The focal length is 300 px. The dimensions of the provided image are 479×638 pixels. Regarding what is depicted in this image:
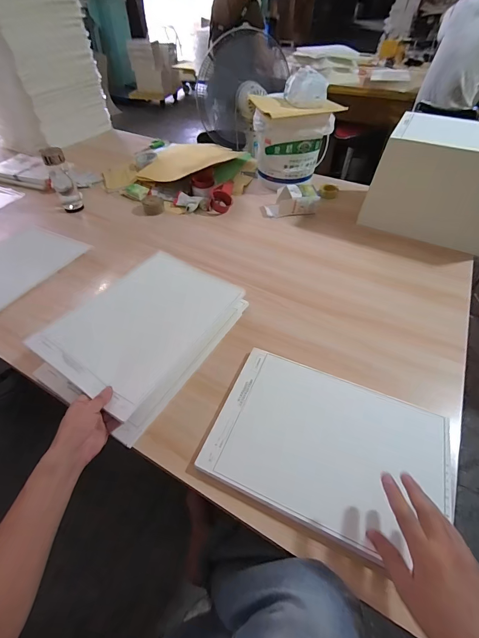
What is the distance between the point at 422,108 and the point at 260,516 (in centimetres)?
230.0

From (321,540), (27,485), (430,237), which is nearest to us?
(27,485)

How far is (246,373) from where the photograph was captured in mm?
581

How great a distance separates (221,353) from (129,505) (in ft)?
2.82

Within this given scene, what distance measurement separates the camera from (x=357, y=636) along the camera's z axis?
0.33 metres

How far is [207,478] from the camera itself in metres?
0.48

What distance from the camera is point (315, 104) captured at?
3.049 ft

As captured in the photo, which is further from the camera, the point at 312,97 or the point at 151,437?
the point at 312,97

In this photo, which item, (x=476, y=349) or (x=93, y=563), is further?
(x=476, y=349)

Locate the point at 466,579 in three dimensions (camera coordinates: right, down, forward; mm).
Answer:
(233, 269, 311)

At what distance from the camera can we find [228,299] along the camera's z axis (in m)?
0.65

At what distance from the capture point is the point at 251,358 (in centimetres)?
60.4

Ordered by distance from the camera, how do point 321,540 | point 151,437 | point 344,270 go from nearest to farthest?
point 321,540
point 151,437
point 344,270

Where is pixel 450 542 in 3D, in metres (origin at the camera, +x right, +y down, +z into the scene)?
(0.237, 0.253, 0.341)

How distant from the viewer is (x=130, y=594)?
106.4 cm

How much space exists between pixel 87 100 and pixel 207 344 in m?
1.33

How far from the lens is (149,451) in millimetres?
514

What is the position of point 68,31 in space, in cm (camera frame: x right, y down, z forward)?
(-65.8, -110.4, 114.0)

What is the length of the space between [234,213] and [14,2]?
3.373 ft

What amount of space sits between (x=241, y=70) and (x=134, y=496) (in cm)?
229.2

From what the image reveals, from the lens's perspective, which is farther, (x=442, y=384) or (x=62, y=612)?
(x=62, y=612)

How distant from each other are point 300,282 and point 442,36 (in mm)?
1936

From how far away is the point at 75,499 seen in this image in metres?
1.00
